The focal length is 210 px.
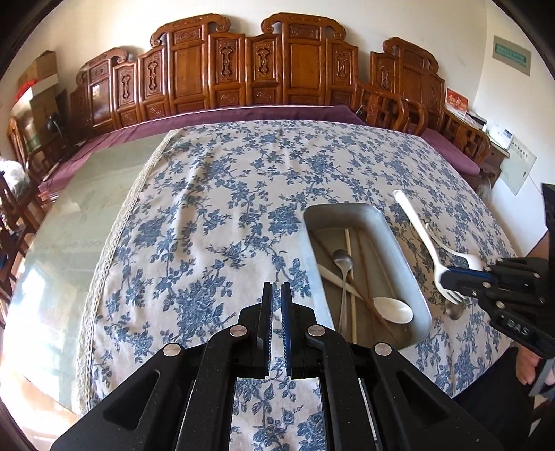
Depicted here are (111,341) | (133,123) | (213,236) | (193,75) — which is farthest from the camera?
(133,123)

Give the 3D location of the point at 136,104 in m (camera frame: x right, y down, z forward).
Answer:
(-0.929, -0.863, 0.975)

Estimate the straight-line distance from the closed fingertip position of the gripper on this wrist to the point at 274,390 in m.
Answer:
0.14

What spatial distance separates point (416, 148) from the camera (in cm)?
59.6

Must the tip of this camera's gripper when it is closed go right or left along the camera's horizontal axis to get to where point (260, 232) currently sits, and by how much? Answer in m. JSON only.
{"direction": "left", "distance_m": 0.025}

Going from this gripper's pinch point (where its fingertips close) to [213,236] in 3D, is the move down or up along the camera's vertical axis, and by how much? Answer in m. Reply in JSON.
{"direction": "up", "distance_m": 0.034}

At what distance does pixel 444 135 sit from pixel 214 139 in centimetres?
167.8

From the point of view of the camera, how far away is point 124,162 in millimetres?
479

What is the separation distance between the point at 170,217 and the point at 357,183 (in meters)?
0.37

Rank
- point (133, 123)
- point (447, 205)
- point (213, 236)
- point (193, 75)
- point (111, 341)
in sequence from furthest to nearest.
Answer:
point (133, 123), point (193, 75), point (447, 205), point (213, 236), point (111, 341)

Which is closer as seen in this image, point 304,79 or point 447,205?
point 447,205

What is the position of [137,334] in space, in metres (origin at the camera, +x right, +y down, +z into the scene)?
(-0.178, 0.126, 0.208)

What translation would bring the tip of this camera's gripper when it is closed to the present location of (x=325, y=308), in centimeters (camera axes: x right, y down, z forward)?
(4.9, 3.8, 7.2)

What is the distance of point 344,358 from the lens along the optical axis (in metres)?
0.06

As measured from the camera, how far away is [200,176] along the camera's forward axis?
0.41m

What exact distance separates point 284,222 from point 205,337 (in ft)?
0.68

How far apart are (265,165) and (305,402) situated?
1.412ft

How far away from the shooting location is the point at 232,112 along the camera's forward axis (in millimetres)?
1007

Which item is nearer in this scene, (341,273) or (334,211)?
(341,273)

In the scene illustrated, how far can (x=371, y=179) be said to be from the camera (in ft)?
1.42

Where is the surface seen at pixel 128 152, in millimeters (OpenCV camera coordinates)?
(-475, -265, 520)

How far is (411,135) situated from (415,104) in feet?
0.77

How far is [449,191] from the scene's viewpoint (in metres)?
0.44

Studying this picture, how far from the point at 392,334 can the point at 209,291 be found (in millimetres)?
243

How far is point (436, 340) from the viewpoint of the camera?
211 mm

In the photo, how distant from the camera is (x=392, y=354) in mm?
61

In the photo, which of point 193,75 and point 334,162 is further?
point 193,75
